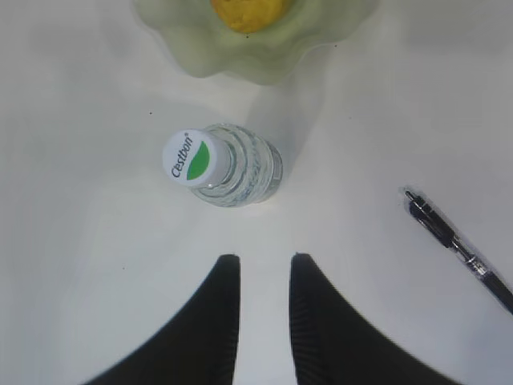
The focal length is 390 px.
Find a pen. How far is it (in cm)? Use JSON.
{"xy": [421, 210], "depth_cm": 34.4}
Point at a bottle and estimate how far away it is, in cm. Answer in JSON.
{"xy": [228, 166], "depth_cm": 22.1}
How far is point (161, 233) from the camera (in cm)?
40.4
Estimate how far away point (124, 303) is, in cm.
41.1
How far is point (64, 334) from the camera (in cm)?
42.6
